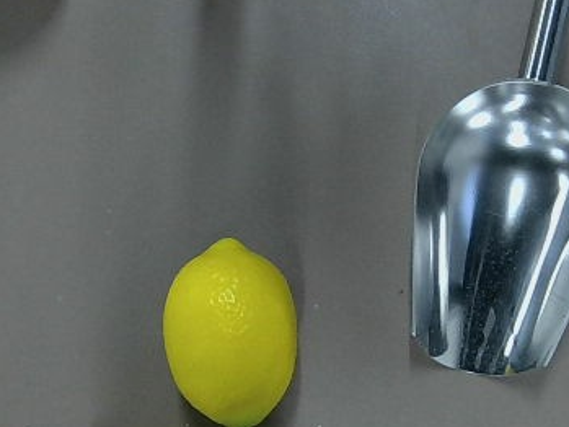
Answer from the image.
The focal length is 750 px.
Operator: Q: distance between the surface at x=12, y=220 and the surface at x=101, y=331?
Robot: ~3.2 inches
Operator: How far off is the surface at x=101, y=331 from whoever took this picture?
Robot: ~16.2 inches
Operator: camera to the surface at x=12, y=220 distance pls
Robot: ~16.8 inches
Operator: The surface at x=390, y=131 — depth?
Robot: ~16.2 inches
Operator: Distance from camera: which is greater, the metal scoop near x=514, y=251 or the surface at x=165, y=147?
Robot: the surface at x=165, y=147
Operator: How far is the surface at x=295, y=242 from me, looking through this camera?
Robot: ~16.1 inches
